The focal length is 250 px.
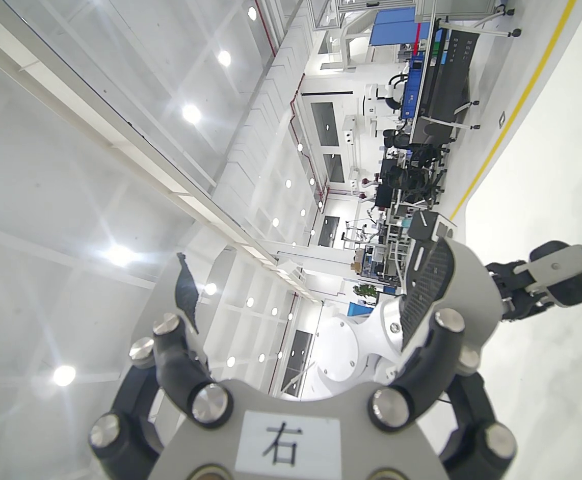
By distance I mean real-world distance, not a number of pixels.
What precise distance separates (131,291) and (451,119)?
185.34 inches

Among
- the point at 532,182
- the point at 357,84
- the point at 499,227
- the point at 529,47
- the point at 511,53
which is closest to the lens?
the point at 532,182

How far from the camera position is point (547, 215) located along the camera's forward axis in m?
0.338

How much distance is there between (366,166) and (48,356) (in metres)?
6.436

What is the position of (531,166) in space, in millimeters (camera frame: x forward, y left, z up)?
(389, -409, 125)

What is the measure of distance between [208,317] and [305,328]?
297.7cm

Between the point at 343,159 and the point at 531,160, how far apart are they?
20.094 ft

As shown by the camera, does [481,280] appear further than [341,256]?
No

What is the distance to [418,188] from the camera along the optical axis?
170.70 inches

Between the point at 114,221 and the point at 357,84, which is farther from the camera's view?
the point at 357,84

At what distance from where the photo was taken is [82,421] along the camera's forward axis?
8.705 feet

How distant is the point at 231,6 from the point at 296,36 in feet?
4.688

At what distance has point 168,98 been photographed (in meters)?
3.217

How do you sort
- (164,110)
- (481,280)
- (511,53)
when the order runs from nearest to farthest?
(481,280)
(511,53)
(164,110)

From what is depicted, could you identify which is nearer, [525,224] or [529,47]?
[525,224]

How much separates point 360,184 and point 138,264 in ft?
16.260

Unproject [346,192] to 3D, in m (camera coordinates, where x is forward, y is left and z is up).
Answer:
(6.242, -1.452, 1.243)

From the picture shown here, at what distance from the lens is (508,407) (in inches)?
14.29

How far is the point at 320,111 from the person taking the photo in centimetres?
590.2

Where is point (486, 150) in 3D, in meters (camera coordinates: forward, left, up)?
(2.401, -2.011, 0.924)

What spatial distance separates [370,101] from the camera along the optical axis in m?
3.954

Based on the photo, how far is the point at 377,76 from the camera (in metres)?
4.767

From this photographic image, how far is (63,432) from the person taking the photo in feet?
8.080
